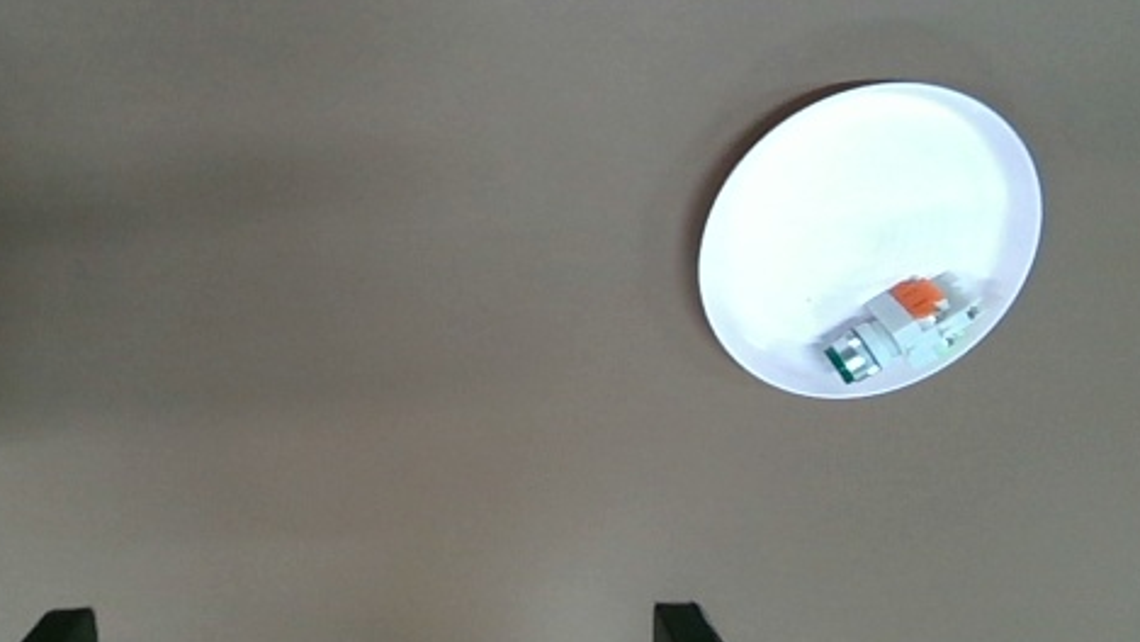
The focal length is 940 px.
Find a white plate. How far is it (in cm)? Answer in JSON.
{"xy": [895, 181], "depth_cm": 50.9}
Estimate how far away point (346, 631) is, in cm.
64.0
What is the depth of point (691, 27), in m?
0.48
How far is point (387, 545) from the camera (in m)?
0.61
